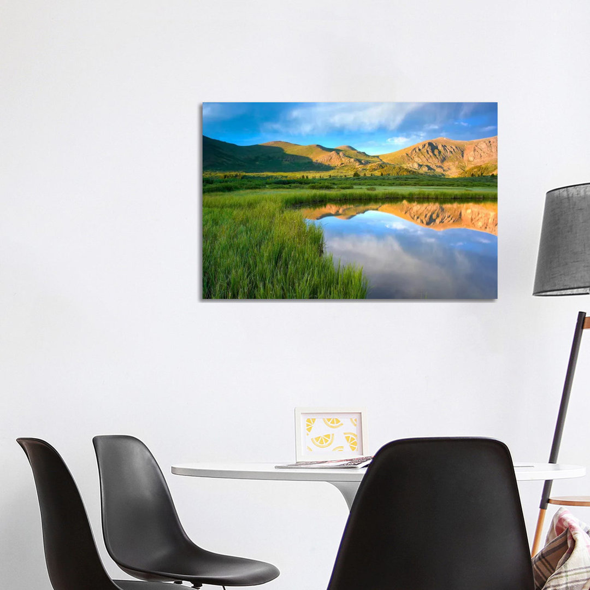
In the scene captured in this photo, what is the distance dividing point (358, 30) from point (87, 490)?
7.31 ft

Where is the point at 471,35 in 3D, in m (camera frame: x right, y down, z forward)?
(0.76, -1.12, 2.94)

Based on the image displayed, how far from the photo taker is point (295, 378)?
111 inches

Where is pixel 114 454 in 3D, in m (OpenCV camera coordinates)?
(-0.60, 0.53, 2.27)

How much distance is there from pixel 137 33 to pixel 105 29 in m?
0.14

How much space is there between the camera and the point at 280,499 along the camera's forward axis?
2793 mm

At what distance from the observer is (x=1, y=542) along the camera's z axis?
276 centimetres

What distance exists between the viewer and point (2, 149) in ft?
9.48

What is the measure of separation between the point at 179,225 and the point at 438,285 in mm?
1117

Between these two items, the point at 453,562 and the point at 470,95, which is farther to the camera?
the point at 470,95

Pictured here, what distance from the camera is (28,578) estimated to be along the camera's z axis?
109 inches

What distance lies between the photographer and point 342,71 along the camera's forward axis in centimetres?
293

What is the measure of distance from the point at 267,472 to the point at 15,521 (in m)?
1.62

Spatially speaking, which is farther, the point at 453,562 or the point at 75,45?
the point at 75,45

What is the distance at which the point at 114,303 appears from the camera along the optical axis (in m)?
2.85

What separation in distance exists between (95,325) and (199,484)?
2.58 feet

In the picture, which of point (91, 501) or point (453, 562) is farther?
point (91, 501)

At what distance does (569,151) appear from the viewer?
9.62 ft

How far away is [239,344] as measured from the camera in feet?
9.32

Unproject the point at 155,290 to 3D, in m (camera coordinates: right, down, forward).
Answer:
(-0.58, -0.02, 2.85)

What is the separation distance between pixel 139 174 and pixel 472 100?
1454mm
